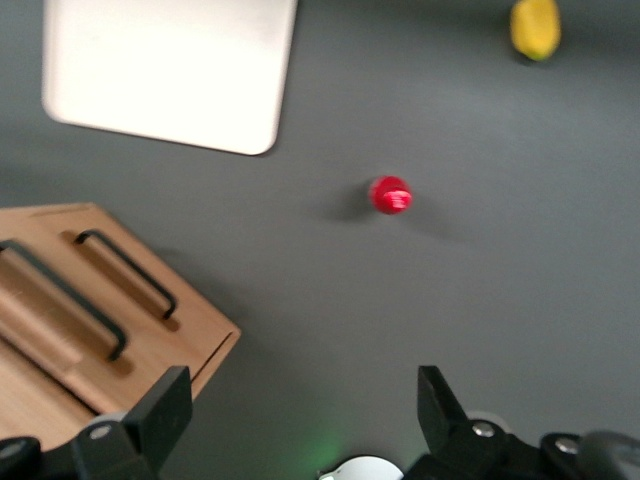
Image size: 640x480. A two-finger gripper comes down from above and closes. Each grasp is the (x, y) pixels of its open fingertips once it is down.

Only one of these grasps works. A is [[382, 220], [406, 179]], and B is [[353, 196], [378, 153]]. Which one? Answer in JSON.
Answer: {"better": "A", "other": "misses"}

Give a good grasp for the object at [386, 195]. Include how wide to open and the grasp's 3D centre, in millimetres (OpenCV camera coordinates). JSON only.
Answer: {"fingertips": [[377, 218], [402, 176]], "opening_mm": 66, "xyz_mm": [88, -58, 522]}

